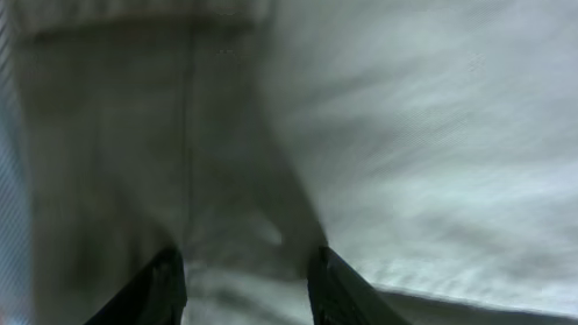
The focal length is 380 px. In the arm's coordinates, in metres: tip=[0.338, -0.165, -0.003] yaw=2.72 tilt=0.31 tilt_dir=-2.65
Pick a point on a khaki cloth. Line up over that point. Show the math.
Khaki cloth: at (220, 156)
Spot straight below the gripper: (238, 251)
Error right in the image ≈ -0.005 m
Error up in the image ≈ 0.028 m
Image right, in the arm's axes = (cos(yaw), sin(yaw)) = (cos(2.72), sin(2.72)) = (-0.912, 0.409)
Image up, in the arm's axes = (-sin(yaw), cos(yaw)) = (-0.409, -0.912)
Move = error right · image right + error up · image up = -0.005 · (-0.912, 0.409) + 0.028 · (-0.409, -0.912) = (-0.007, -0.028) m
New position = tip + move = (0.338, -0.165) + (-0.007, -0.028) = (0.331, -0.193) m
Length of the move = √((-0.007)² + (-0.028)²) = 0.029 m
Lined up to begin with (within 0.02 m)? 0.029 ≥ 0.02, so no
